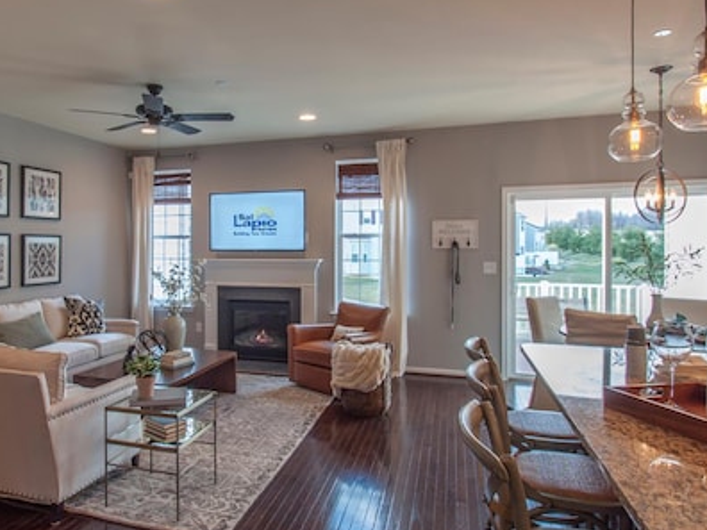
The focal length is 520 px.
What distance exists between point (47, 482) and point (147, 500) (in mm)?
556

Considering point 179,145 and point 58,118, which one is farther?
point 179,145

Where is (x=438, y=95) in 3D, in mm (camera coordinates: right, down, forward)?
(722, -1504, 4693)

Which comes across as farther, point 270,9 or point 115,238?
point 115,238

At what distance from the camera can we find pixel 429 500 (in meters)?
3.15

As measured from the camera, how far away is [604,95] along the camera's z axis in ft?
16.2

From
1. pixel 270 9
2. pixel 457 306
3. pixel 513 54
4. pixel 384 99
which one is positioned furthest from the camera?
pixel 457 306

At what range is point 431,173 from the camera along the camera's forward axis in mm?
6027

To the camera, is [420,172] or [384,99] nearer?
[384,99]

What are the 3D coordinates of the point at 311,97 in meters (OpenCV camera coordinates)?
(-0.39, -1.50, 4.58)

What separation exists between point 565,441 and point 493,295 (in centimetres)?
360

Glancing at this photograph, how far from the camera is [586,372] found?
2569mm

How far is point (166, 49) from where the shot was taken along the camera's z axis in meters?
3.28

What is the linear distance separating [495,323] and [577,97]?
2418mm

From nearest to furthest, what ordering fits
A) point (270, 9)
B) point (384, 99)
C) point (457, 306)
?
point (270, 9) → point (384, 99) → point (457, 306)

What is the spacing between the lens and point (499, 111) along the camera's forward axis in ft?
17.7

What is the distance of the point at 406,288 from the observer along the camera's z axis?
6011mm

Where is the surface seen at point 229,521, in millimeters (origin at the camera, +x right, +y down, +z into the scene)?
(-670, 1362, 2748)

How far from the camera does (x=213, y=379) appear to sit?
4.92 metres

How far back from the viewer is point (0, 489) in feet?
8.84

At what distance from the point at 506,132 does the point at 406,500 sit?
4.12 meters

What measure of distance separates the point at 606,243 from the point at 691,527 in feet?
16.8

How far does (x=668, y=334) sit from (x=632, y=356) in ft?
5.93
